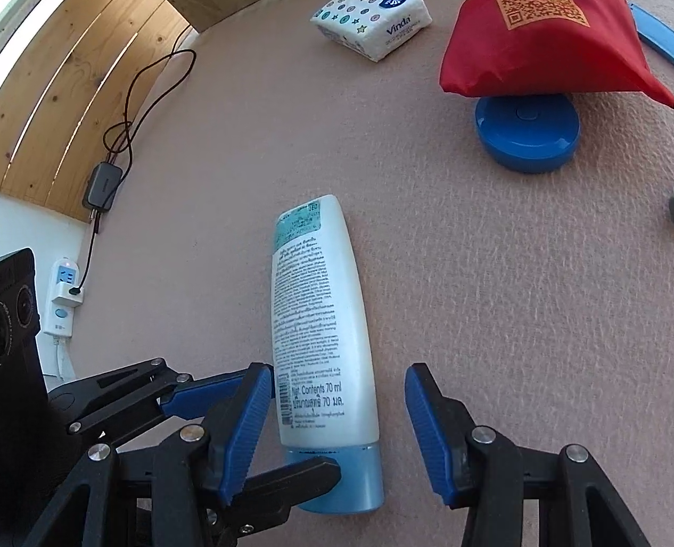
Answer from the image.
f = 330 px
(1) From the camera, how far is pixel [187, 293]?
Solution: 22.4 cm.
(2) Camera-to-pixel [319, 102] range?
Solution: 19.9 cm.
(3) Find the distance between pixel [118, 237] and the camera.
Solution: 33.3 cm.
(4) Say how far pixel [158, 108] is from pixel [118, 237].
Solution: 20.2 cm.
